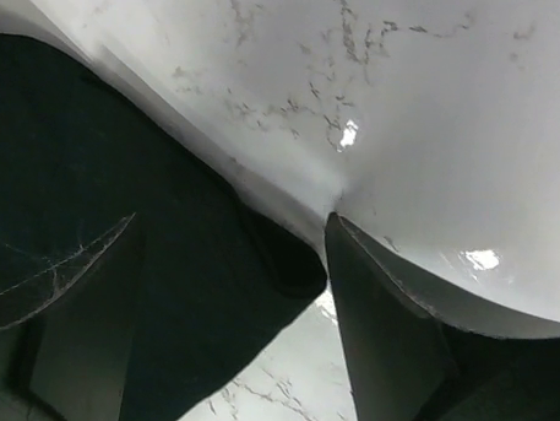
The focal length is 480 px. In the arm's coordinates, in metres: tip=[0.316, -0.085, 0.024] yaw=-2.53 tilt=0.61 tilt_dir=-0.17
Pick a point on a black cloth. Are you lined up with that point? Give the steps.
Black cloth: at (0, 158)
Spot straight below the gripper: (257, 205)
Offset right in the image ≈ -0.124 m
Offset up in the image ≈ -0.007 m (measured in the arm's xy plane; from this camera angle, the point appears above the landing spot)
Image right, in the arm's axes = (cos(yaw), sin(yaw)) = (cos(-2.53), sin(-2.53)) = (-0.819, -0.574)
Image up, in the arm's axes = (-sin(yaw), cos(yaw)) = (0.574, -0.819)
Move = offset right × image right + offset up × image up = -0.124 × (-0.819, -0.574) + (-0.007) × (0.574, -0.819) = (0.098, 0.077) m
New position = tip + move = (0.316, -0.085) + (0.098, 0.077) = (0.414, -0.008) m
Length of the move = √(0.098² + 0.077²) = 0.125 m
Lined up (within 0.02 m)? 0.125 ≥ 0.02, so no
